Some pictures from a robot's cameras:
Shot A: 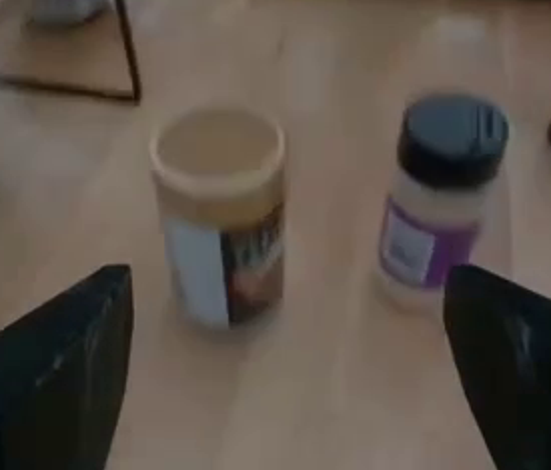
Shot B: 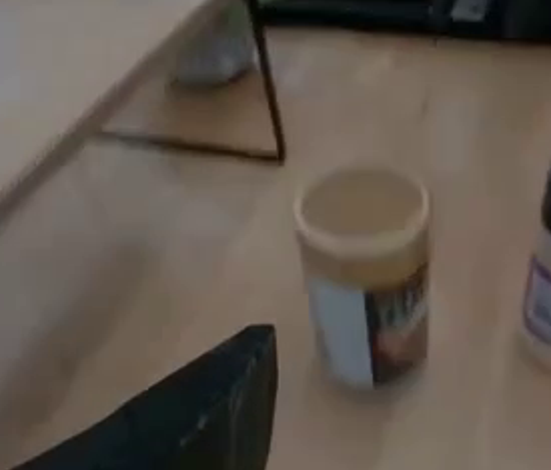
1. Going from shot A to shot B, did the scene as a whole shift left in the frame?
no
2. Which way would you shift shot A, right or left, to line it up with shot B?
right
